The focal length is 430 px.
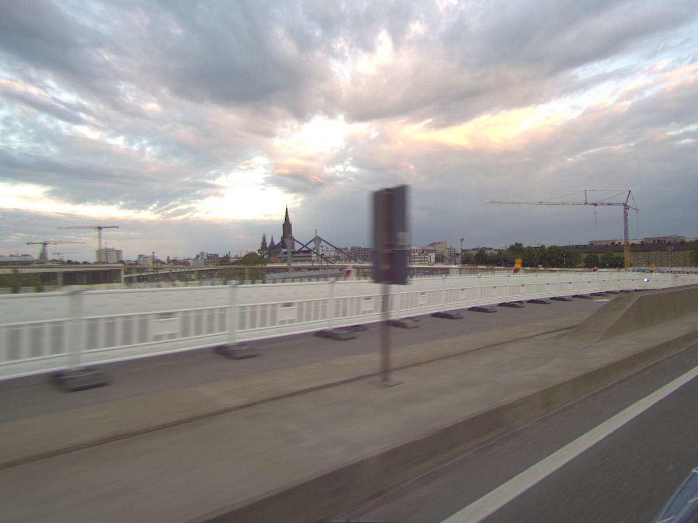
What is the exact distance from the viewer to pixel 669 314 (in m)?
8.54

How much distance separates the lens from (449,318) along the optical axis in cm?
1098

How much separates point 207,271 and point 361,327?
8.44 meters

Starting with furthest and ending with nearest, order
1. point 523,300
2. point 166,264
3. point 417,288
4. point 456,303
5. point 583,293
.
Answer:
point 583,293
point 523,300
point 166,264
point 456,303
point 417,288

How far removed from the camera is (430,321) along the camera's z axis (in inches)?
415

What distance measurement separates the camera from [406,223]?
13.5ft

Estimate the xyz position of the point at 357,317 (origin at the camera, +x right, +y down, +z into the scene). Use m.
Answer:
(0.18, 1.13, 9.07)

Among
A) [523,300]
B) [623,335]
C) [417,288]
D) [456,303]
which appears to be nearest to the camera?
[623,335]

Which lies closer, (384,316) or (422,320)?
(384,316)

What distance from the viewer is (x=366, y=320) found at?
9265mm

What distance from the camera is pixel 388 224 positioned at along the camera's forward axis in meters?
4.28

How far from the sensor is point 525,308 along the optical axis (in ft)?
45.2

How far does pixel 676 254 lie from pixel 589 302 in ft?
122

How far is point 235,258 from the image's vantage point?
63531 mm

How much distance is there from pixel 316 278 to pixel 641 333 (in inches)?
220

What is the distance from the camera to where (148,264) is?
14.3 m

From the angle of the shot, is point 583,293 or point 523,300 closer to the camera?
point 523,300

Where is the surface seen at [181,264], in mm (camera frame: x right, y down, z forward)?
(-5764, 98, 15073)

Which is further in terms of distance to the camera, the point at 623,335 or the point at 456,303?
the point at 456,303

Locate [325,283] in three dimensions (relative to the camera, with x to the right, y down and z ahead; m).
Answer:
(-0.46, 0.42, 8.36)

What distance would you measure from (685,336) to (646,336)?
94 centimetres

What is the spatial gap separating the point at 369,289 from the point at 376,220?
4.88 metres

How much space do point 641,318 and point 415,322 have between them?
4.30 m
